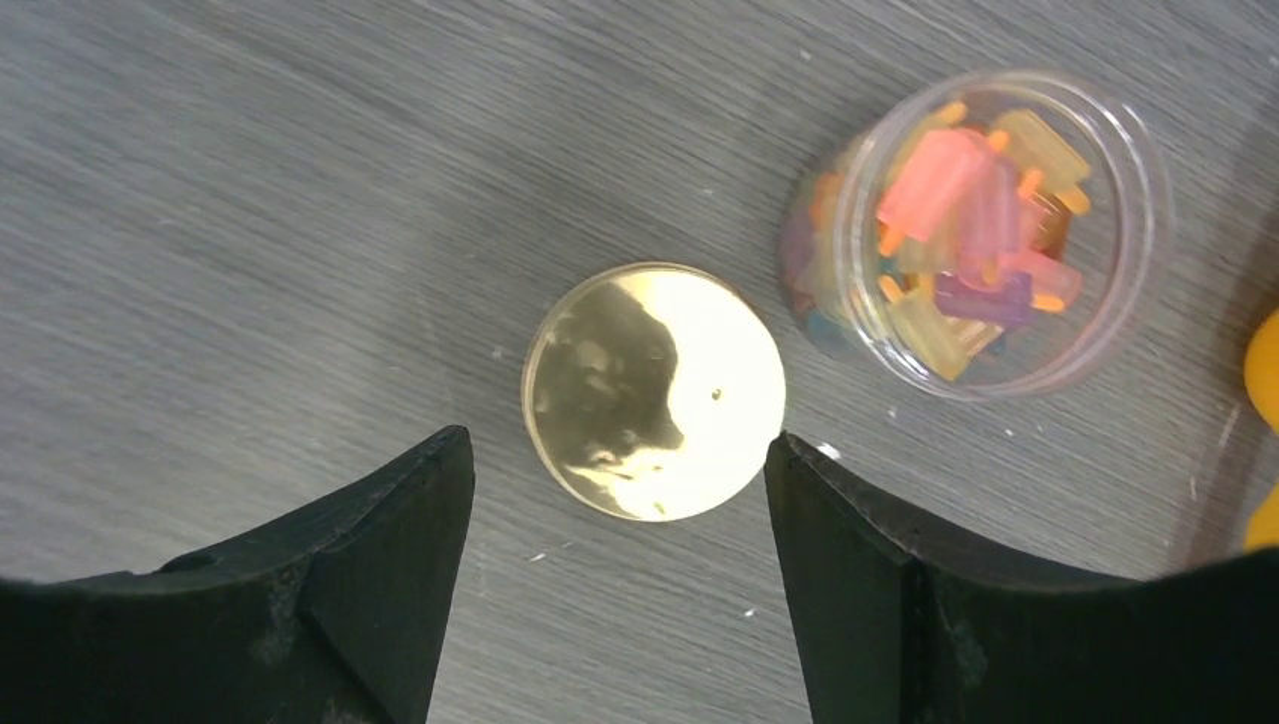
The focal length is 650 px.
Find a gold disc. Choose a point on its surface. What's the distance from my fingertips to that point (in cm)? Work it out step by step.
Where the fingertips would meet: pixel (618, 449), depth ≈ 14.9 cm
Gold disc: pixel (655, 377), depth ≈ 20.7 cm
Forward = object depth - fingertip depth = 20.7 - 14.9 = 5.8 cm
Right of the fingertips ≈ 1.1 cm
Down from the fingertips ≈ -1.6 cm
Distance = √(forward² + right² + down²) = √(5.8² + 1.1² + (-1.6)²) = 6.1 cm
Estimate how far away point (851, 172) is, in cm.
16.5
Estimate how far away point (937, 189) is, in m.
0.169
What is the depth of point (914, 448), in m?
0.228
